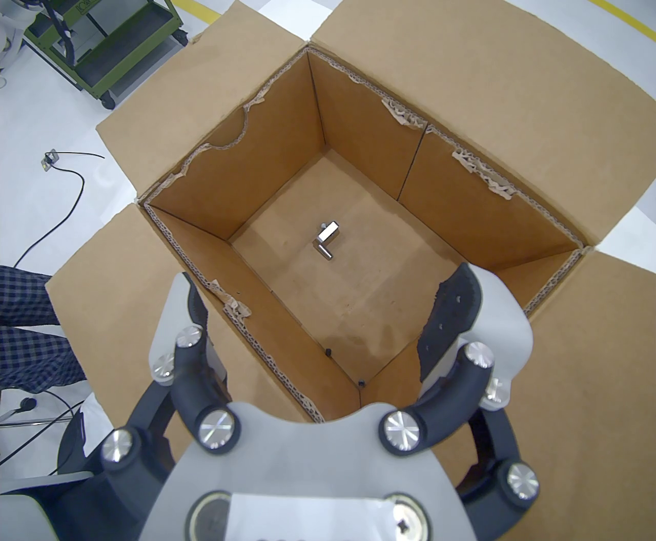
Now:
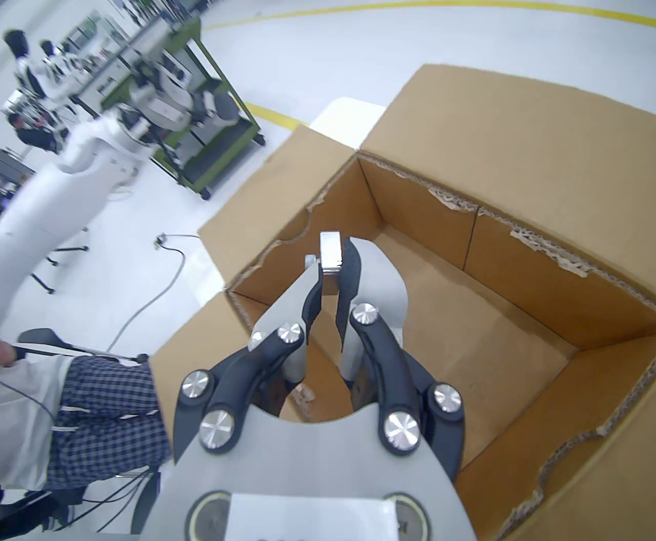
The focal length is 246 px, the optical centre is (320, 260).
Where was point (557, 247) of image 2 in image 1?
[490, 170]
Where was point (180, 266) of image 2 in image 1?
[79, 192]
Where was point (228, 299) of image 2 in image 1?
[144, 213]
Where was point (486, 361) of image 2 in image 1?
[409, 281]
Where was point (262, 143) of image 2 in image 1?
[184, 42]
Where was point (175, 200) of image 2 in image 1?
[67, 107]
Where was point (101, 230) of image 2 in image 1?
out of view
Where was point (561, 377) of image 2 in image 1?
hidden
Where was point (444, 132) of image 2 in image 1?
[403, 37]
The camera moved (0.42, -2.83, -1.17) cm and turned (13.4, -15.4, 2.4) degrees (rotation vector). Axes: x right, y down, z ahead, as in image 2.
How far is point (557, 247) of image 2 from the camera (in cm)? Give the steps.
Match in image 1: (490, 170)
Lens distortion: too large to triangulate
Depth ≈ 16.8 cm
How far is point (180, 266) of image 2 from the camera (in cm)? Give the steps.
Match in image 1: (79, 192)
Lens distortion: too large to triangulate
Depth ≈ 159.8 cm
